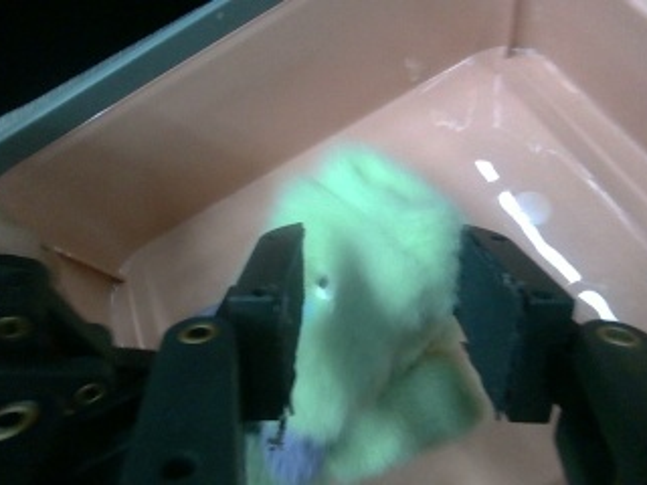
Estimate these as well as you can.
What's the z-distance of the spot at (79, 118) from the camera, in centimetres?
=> Approx. 16.6 centimetres.
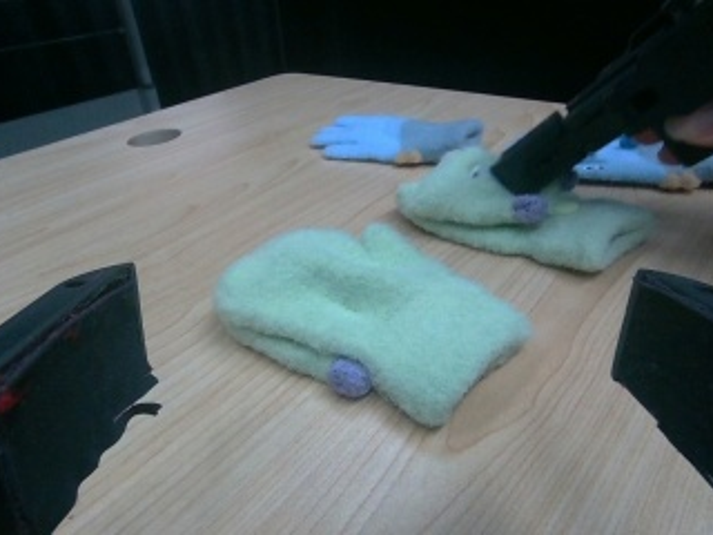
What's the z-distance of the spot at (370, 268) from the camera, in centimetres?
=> Approx. 20.0 centimetres.
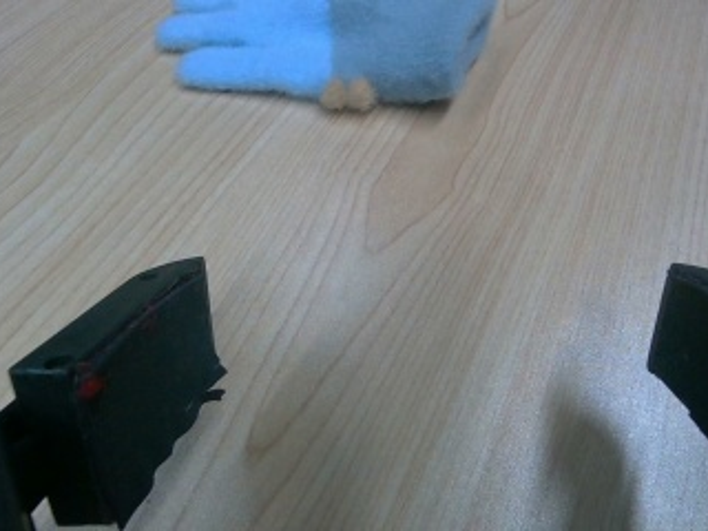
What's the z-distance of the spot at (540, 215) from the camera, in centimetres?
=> Approx. 13.7 centimetres.
